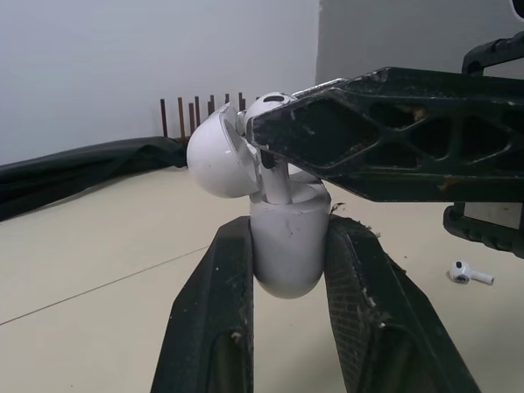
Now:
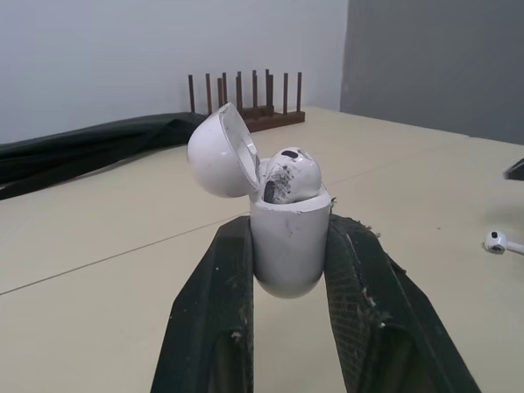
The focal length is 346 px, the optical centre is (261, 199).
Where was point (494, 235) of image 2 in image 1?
[459, 265]
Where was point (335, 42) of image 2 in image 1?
[306, 67]
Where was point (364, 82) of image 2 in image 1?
hidden
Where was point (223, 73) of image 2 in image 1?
[196, 97]
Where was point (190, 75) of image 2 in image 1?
[162, 99]
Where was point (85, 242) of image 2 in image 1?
[46, 280]
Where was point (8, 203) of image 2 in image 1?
out of view
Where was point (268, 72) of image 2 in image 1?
[241, 95]
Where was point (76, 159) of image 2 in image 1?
[41, 188]
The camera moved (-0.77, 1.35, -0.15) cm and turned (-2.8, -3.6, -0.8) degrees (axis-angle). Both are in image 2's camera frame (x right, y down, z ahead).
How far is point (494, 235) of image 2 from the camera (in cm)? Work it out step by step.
Same point in image 1: (459, 265)
Lens distortion: small
With the camera's turn undone = (459, 265) rotated by (2.8, 3.6, 0.8) degrees = (486, 253)
Parallax in y = 253 − 235 = 18 px
Pixels from centre = 253 − 199 = 54 px
Depth = (focal length × move down − pixels from centre × move ahead) ÷ parallax = (346 × 1.35 − 54 × (-0.15)) ÷ 18 = (467.1 − (-8.1)) ÷ 18 = 475.2 ÷ 18 = 26.4 cm
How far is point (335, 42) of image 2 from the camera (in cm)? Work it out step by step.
Same point in image 1: (306, 67)
Lens distortion: small
With the camera's turn undone = (306, 67) rotated by (2.8, 3.6, 0.8) degrees = (331, 47)
Parallax in y = 47 − 42 = 5 px, too small to triangulate
Depth by eye ≈ 85.8 cm
